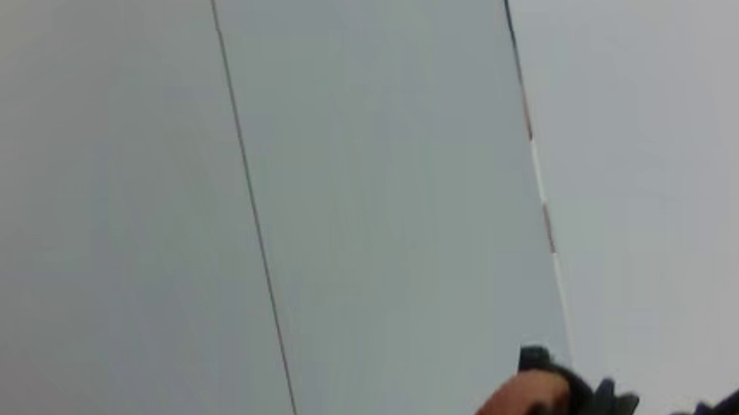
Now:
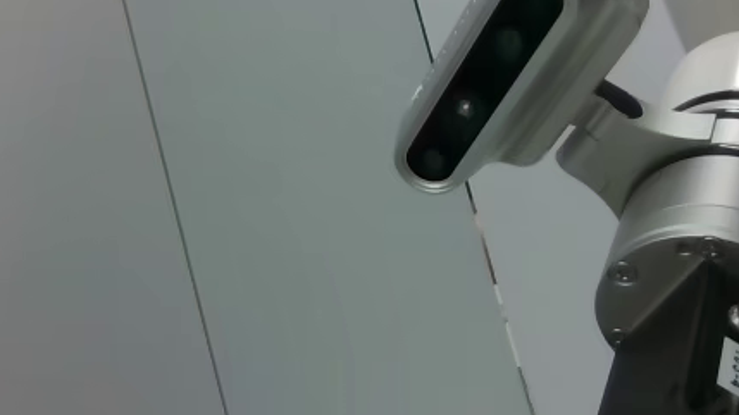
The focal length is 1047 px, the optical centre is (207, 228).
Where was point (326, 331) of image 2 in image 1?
[359, 157]
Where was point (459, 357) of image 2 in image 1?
[486, 194]
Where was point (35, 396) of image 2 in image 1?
[77, 194]
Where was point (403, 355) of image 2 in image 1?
[433, 187]
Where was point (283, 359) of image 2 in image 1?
[316, 180]
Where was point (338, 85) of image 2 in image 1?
out of view
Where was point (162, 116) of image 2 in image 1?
out of view
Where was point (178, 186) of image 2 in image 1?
out of view
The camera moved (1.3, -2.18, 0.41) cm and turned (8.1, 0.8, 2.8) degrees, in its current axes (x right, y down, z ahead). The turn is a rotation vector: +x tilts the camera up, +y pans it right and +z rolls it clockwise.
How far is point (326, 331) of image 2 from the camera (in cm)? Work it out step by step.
Same point in image 1: (359, 157)
Lens distortion: small
Corrected for the turn = (359, 157) rotated by (-8.1, -0.8, -2.8) degrees = (344, 298)
Disparity in y = 298 - 331 = -33 px
Pixels from centre = 298 - 228 = 70 px
Depth = (focal length * move down - pixels from centre * move ahead) / disparity = (1047 * (-2.18) - 70 * 0.41) / (-33) = (-2282.46 - 28.7) / (-33) = -2311.16 / (-33) = 70.0 cm
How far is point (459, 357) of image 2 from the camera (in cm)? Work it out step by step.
Same point in image 1: (486, 194)
Lens distortion: small
Corrected for the turn = (486, 194) rotated by (-8.1, -0.8, -2.8) degrees = (473, 329)
Disparity in y = 329 - 357 = -28 px
Pixels from centre = 329 - 228 = 101 px
Depth = (focal length * move down - pixels from centre * move ahead) / disparity = (1047 * (-2.18) - 101 * 0.41) / (-28) = (-2282.46 - 41.41) / (-28) = -2323.87 / (-28) = 83.0 cm
